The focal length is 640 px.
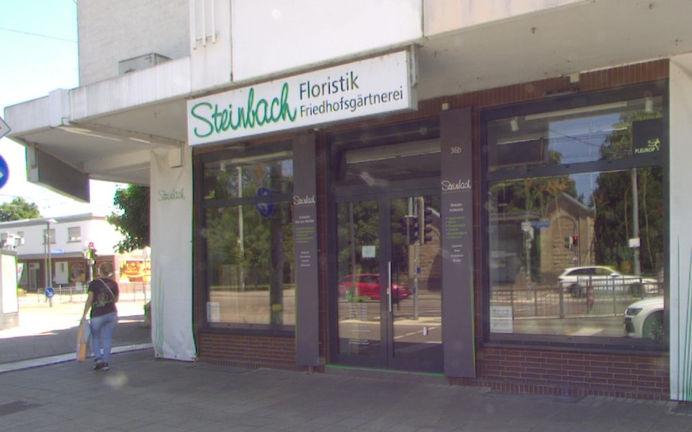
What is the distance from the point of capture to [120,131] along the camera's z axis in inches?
381

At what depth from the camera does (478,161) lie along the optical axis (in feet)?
23.9

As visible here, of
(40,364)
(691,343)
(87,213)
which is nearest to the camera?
(691,343)

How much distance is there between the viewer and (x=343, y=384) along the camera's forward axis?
7.76 metres

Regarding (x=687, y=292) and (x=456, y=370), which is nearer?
(x=687, y=292)

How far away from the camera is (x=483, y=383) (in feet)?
23.1

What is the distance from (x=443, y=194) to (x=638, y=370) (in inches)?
112

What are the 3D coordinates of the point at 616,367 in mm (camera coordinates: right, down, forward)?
(2772, 1483, 6173)

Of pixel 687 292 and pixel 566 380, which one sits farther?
pixel 566 380

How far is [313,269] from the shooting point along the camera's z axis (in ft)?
28.2

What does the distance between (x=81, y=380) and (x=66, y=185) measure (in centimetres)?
404

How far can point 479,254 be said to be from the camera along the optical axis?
7228 millimetres

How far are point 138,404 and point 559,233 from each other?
20.2 feet

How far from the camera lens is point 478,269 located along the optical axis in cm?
720

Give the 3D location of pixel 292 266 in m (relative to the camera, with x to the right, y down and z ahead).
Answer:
(-0.78, 0.74, 9.84)

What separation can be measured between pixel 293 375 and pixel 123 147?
187 inches

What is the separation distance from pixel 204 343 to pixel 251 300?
0.95 m

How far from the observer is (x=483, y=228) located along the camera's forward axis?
7.26 m

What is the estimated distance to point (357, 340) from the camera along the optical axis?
8345 millimetres

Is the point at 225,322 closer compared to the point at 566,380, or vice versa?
the point at 566,380

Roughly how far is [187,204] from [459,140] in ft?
16.0

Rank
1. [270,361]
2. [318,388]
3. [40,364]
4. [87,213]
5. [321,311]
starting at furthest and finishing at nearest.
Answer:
[87,213], [40,364], [270,361], [321,311], [318,388]

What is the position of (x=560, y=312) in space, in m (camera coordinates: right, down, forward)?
(2.44, 1.05, 6.99)
